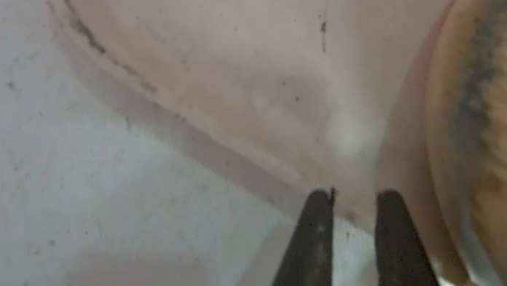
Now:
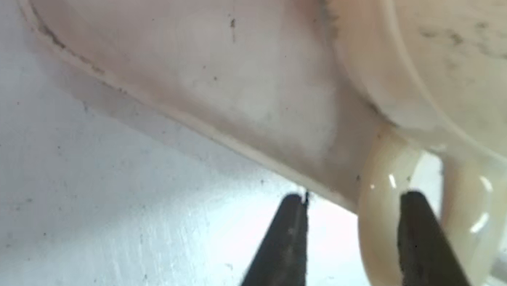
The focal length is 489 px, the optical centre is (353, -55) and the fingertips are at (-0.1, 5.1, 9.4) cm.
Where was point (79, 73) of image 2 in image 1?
[123, 87]
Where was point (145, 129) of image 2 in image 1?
[204, 158]
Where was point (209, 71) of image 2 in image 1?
[290, 89]
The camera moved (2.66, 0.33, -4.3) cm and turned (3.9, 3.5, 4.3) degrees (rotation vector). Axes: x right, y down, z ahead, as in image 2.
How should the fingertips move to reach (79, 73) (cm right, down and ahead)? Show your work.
Same point in image 1: (123, 87)
Lens distortion: small
Without the rotation = (123, 87) rotated by (-3.9, -3.5, -4.3) degrees = (93, 148)
Parallax in y = 148 − 73 = 75 px
Pixels from centre = 148 − (-55) = 203 px
Depth = (focal length × move down − pixels from centre × move ahead) ÷ parallax = (489 × 0.33 − 203 × (-4.3)) ÷ 75 = (161.37 − (-872.9)) ÷ 75 = 1034.27 ÷ 75 = 13.8 cm
Right of the camera ≈ -7.8 cm
Down from the camera ≈ 3.3 cm
Offset = (right, down, depth) − fingertips = (-7.8, 3.3, 13.8) − (-0.1, 5.1, 9.4) = (-7.7, -1.8, 4.4) cm
Between the fingers? no
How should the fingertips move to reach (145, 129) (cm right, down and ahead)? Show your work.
Same point in image 1: (204, 158)
Lens distortion: small
Without the rotation = (204, 158) rotated by (-3.9, -3.5, -4.3) degrees = (184, 216)
Parallax in y = 216 − 129 = 87 px
Pixels from centre = 216 − (-55) = 271 px
Depth = (focal length × move down − pixels from centre × move ahead) ÷ parallax = (489 × 0.33 − 271 × (-4.3)) ÷ 87 = (161.37 − (-1165.3)) ÷ 87 = 1326.67 ÷ 87 = 15.2 cm
Right of the camera ≈ -6.5 cm
Down from the camera ≈ 5.4 cm
Offset = (right, down, depth) − fingertips = (-6.5, 5.4, 15.2) − (-0.1, 5.1, 9.4) = (-6.4, 0.3, 5.8) cm
Between the fingers? no
